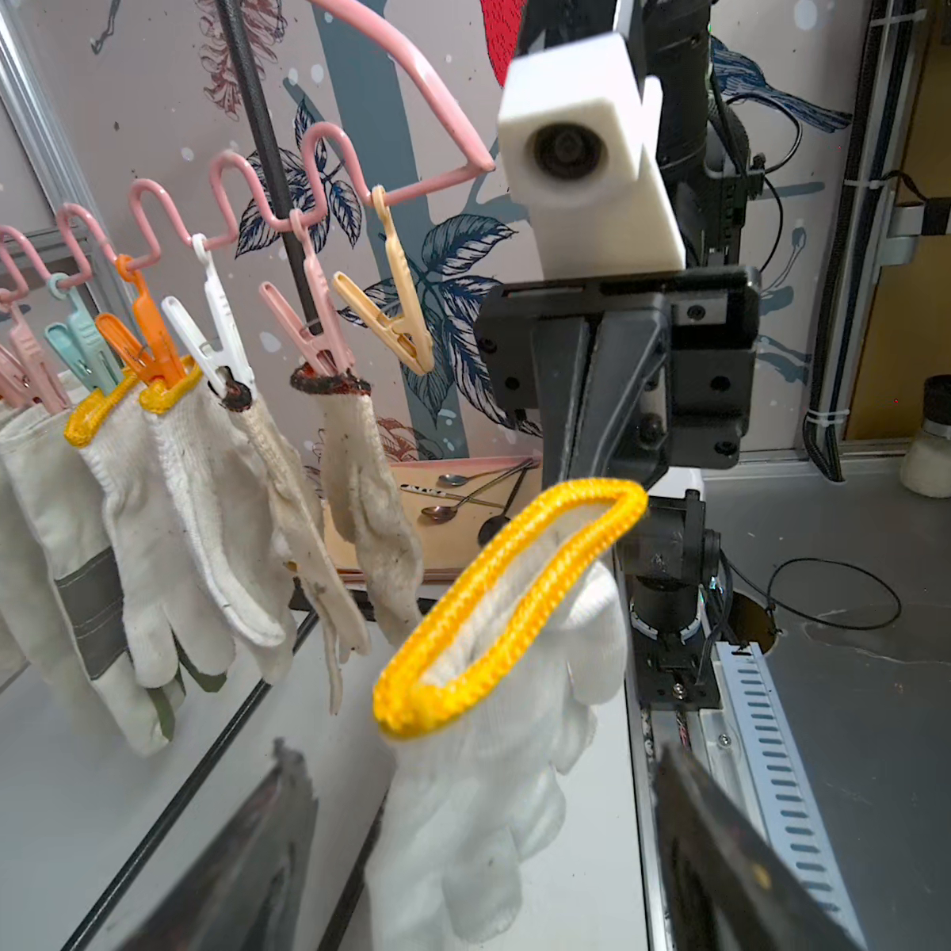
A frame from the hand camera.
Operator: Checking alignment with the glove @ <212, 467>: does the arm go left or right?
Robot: left
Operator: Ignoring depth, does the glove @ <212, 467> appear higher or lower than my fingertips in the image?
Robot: higher
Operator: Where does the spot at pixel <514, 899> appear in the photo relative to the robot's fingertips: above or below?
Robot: below
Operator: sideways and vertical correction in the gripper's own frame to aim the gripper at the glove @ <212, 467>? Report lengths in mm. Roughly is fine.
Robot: left 151 millimetres; down 52 millimetres
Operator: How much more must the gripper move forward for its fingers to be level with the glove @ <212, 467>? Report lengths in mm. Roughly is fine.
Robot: 212 millimetres
